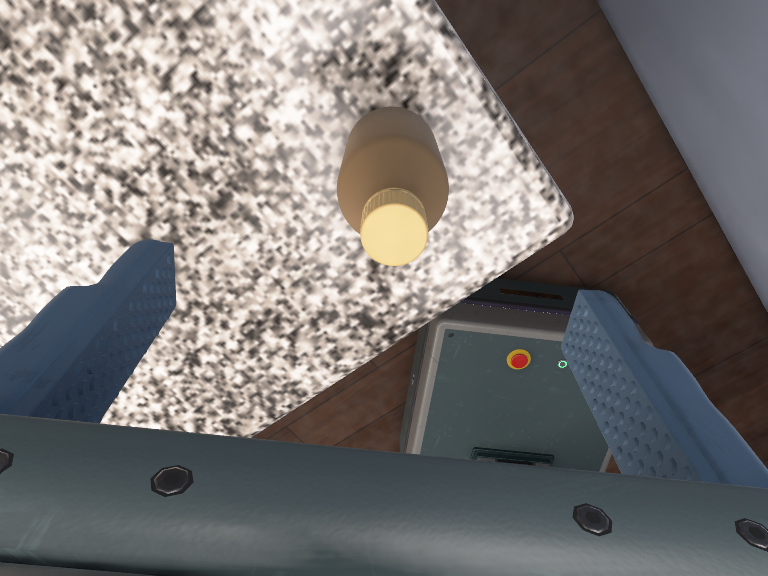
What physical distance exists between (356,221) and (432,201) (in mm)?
34

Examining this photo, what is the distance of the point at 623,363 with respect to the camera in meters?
0.131

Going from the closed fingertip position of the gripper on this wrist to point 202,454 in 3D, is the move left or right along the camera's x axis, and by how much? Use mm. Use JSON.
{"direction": "left", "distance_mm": 20}

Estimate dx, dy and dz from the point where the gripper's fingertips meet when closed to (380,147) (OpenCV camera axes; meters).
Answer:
(0.001, -0.063, 0.087)

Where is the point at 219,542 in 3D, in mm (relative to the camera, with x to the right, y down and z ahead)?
(-17, 27, 61)

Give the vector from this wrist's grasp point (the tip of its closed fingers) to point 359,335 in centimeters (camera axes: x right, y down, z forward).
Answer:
(-1.4, 2.9, 22.8)

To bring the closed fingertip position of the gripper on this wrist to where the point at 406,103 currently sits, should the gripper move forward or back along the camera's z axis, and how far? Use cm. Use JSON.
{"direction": "forward", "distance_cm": 15.9}

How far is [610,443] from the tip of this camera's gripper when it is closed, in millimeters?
70

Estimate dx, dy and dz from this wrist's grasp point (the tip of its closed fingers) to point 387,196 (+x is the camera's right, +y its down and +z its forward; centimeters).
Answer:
(0.4, -3.8, 5.9)

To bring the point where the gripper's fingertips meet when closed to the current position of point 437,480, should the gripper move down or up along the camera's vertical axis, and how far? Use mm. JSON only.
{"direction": "down", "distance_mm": 22}

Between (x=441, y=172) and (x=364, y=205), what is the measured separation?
41 mm

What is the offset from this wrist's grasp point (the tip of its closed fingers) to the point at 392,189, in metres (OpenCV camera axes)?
(0.006, -0.041, 0.066)

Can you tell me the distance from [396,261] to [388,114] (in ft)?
0.358

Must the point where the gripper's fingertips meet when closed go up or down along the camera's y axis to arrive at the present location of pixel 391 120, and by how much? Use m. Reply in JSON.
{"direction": "up", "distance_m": 0.085}

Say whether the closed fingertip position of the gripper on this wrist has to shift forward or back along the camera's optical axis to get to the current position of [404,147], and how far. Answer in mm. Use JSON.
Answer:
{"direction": "forward", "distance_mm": 87}

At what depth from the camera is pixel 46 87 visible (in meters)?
0.320

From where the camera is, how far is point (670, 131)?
1204 mm

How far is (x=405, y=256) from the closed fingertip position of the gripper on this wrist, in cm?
6.2

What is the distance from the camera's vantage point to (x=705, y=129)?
3.312 feet

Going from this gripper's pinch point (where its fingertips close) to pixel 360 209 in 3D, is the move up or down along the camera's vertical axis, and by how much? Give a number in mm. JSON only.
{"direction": "up", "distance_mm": 36}
